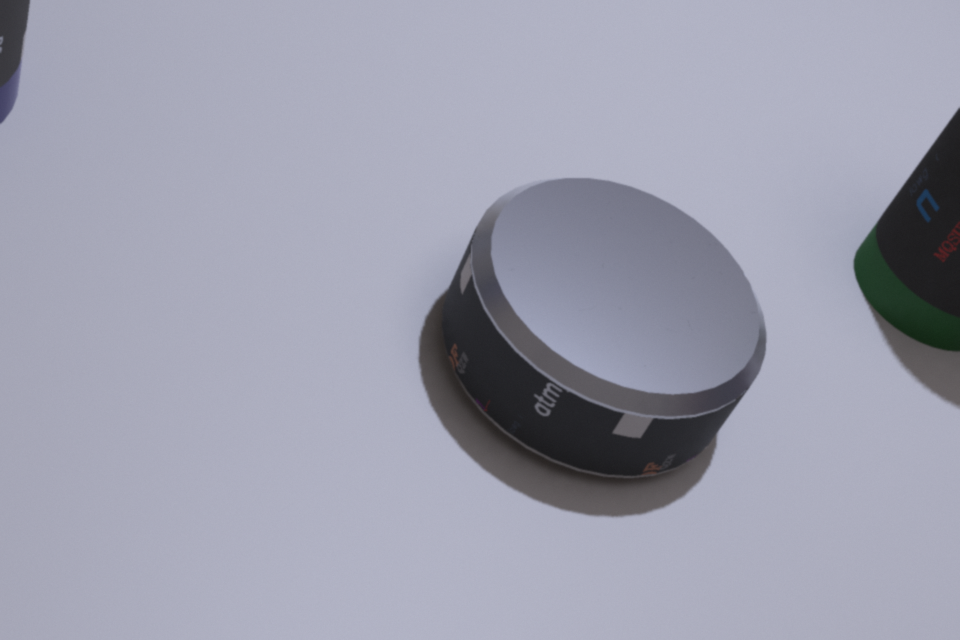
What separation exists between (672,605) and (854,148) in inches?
8.97

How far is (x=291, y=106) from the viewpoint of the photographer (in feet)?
1.492

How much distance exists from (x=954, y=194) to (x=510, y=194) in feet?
0.455

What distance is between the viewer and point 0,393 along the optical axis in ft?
1.159

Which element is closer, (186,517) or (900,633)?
(186,517)

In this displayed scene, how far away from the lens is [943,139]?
0.453 metres

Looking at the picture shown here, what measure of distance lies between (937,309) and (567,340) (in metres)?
0.152

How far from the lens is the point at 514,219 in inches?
15.71

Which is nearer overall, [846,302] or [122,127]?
[122,127]

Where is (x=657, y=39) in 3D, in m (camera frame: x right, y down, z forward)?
(0.065, -0.102, 0.544)

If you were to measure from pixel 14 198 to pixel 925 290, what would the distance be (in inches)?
10.71

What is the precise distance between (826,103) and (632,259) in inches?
7.22

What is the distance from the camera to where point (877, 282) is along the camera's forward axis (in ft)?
1.566

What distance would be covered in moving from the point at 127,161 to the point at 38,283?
0.177ft

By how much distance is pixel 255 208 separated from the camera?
421 millimetres

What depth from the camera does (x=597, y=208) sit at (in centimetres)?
41.3

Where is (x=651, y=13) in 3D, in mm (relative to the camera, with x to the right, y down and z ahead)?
(64, -114, 554)

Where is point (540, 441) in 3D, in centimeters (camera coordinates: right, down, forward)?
(1.6, 3.1, 38.5)

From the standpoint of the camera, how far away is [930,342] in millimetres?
476

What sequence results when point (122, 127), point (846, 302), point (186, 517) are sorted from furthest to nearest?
1. point (846, 302)
2. point (122, 127)
3. point (186, 517)

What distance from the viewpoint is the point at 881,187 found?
52.7 cm

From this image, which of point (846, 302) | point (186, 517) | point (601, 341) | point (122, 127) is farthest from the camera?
point (846, 302)
